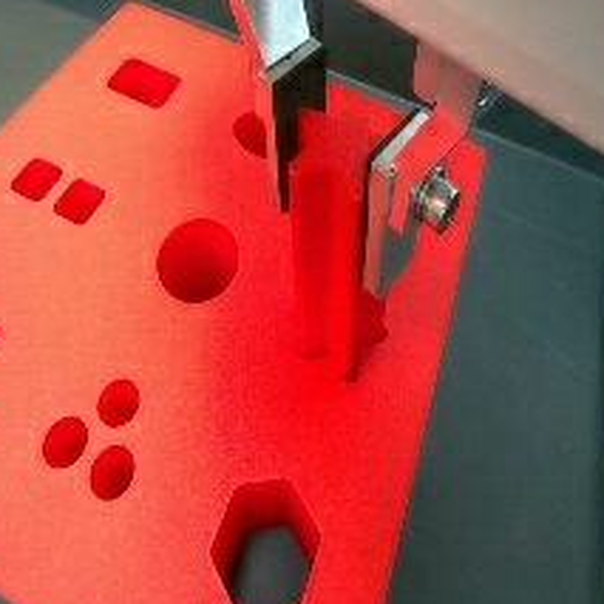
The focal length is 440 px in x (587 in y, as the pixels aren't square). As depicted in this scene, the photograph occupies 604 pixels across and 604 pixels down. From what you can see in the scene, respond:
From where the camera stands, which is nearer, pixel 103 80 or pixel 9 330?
pixel 9 330

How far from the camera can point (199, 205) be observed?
203mm

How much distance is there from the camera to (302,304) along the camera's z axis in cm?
15.4

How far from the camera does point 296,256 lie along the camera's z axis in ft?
0.471

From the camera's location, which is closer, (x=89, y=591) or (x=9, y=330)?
(x=89, y=591)

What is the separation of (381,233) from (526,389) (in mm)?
152

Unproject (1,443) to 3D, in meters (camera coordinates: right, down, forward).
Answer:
(-0.102, 0.036, 0.151)

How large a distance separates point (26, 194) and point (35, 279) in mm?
46

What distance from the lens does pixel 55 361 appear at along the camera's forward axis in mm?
165

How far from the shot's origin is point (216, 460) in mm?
151

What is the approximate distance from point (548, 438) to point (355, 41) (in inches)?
9.32

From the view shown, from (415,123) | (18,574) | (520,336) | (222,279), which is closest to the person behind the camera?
(415,123)

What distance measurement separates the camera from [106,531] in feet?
0.457

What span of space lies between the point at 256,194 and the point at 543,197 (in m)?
0.202

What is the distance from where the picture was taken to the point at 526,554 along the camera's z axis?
190 millimetres

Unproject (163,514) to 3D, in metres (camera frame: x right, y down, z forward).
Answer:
(-0.045, 0.052, 0.143)

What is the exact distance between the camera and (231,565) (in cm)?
16.4

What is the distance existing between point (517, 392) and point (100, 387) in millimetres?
196

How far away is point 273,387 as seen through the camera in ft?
0.538

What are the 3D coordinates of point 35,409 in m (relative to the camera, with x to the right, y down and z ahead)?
(-0.094, 0.028, 0.156)

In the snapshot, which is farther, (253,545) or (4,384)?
(253,545)

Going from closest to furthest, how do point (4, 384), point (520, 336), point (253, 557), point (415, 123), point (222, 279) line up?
1. point (415, 123)
2. point (4, 384)
3. point (253, 557)
4. point (222, 279)
5. point (520, 336)

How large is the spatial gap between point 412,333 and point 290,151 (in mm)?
75
